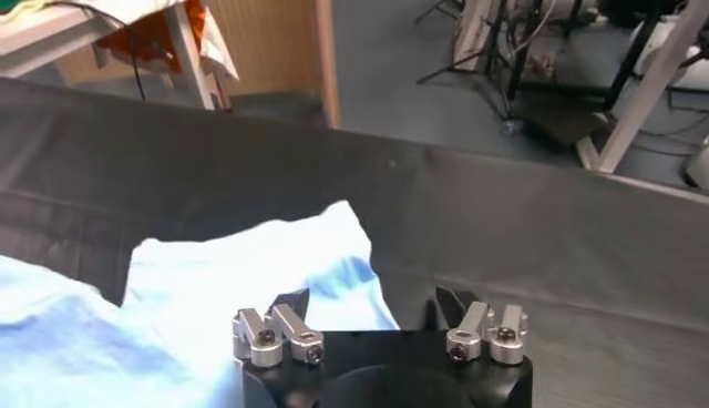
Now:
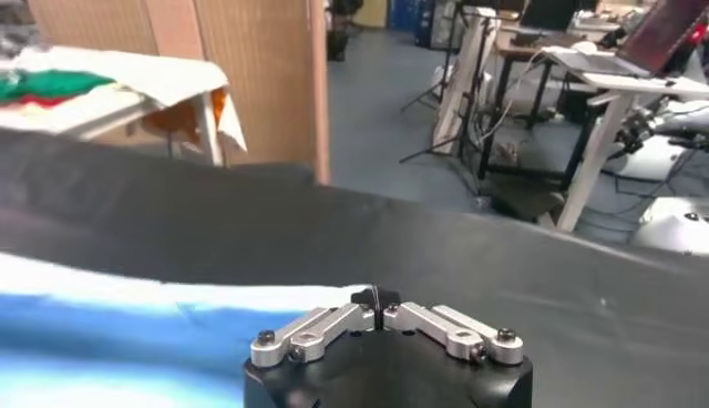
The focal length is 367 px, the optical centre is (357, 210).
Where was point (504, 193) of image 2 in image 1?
[538, 116]
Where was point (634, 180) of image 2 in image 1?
[692, 92]
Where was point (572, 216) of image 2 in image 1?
[621, 145]
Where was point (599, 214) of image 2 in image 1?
[649, 135]
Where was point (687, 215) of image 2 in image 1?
out of view
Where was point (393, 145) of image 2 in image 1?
[409, 64]
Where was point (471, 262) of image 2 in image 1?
[576, 288]
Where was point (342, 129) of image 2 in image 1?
[350, 46]
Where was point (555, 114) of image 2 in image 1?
[597, 17]
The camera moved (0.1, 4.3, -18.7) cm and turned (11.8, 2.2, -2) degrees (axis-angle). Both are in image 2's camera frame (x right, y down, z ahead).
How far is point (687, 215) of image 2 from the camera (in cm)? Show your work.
In image 1: out of view, so can't triangulate
Estimated depth ≈ 154.8 cm
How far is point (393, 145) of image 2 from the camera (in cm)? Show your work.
In image 1: (409, 64)
Lens distortion: small
Without the rotation = (409, 64) rotated by (-11.8, -2.2, 2) degrees = (396, 148)
Shift in x = 396 - 393 = 3 px, too small to triangulate
Estimated depth ≈ 266.2 cm
